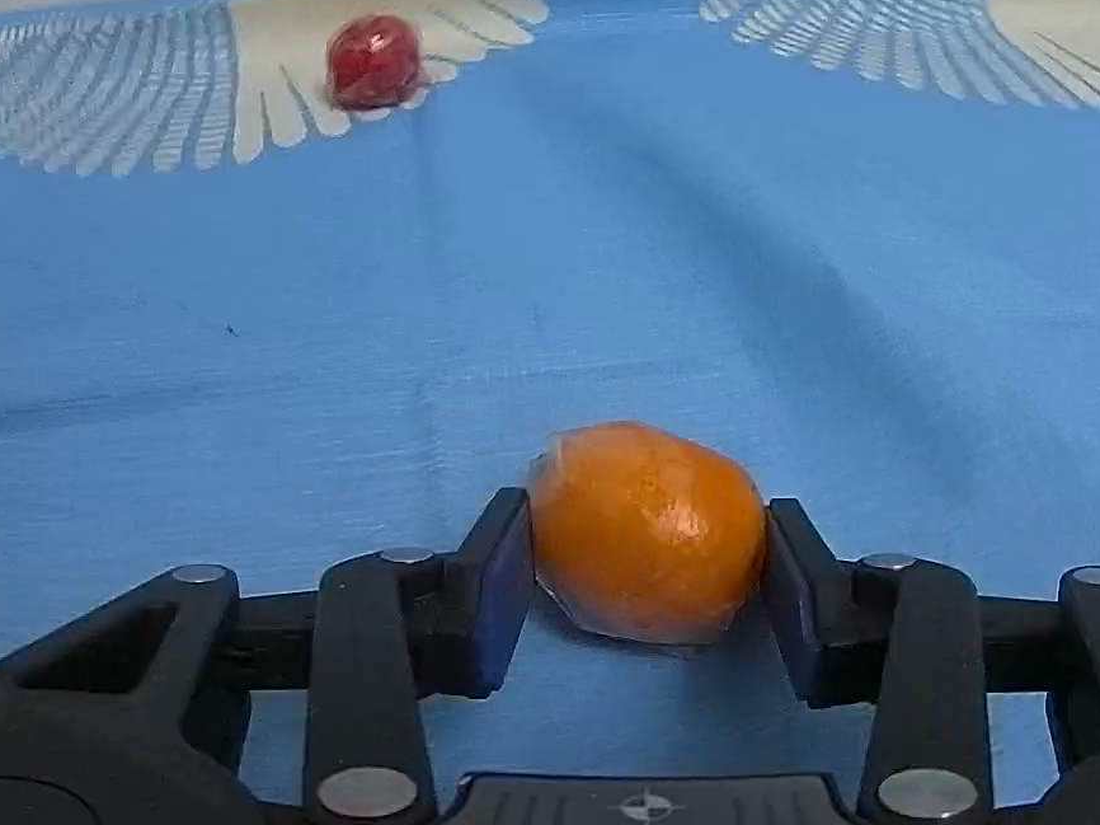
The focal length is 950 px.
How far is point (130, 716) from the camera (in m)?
0.061
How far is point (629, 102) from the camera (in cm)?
29.8
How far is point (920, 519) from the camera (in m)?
0.169
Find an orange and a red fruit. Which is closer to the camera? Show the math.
Orange: at (647, 529), depth ≈ 12.7 cm
Red fruit: at (372, 59), depth ≈ 28.6 cm
Compare the depths: 12.7 < 28.6
Closer: orange
